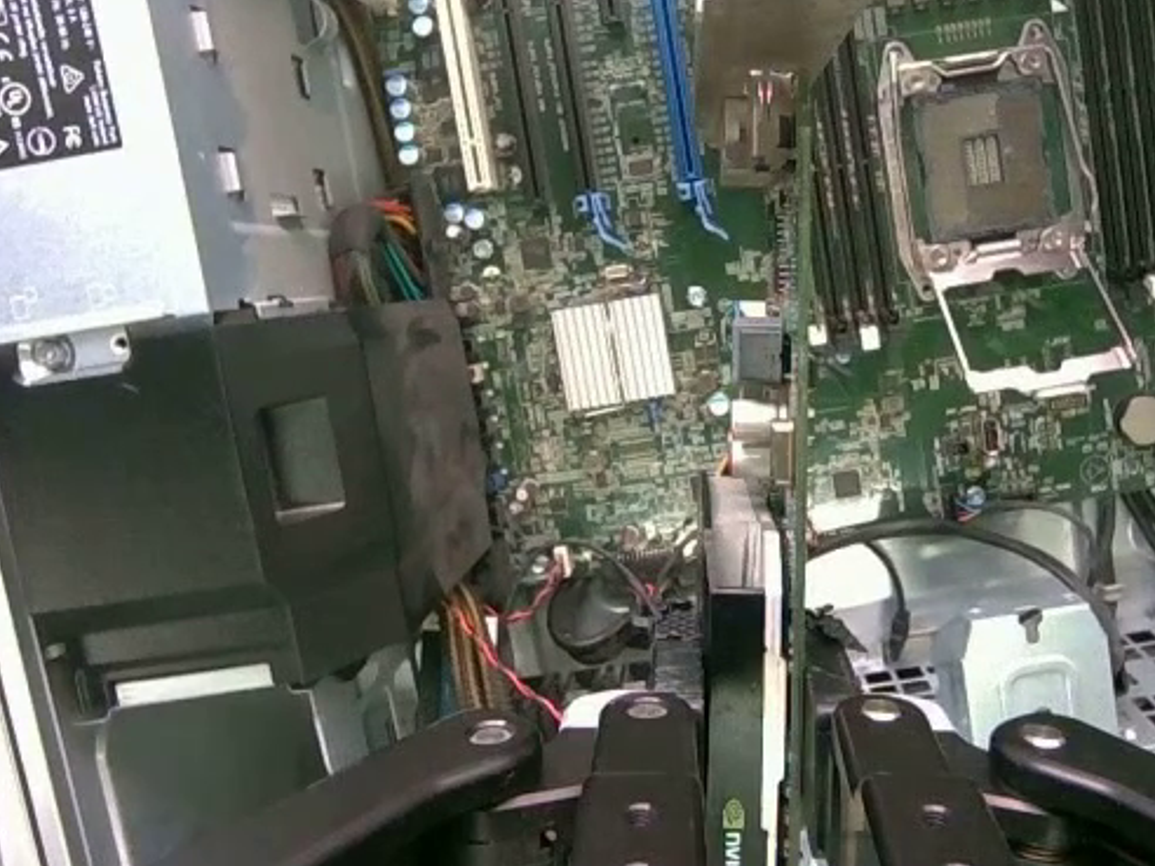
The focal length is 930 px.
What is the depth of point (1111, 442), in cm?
37.8
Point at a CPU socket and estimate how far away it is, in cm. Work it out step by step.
Position in the image: (998, 167)
Edges: (900, 237), (1092, 191)
Span in the image = √((1092 - 900)² + (237 - 191)²) = 197 px
Physical span ≈ 7.9 cm
Depth = focal length × physical span / span in the image = 930 × 7.9 / 197 = 37.3 cm
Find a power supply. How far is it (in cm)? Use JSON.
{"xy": [95, 62], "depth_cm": 22.6}
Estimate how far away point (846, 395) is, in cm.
37.7
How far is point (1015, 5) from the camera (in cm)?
36.2
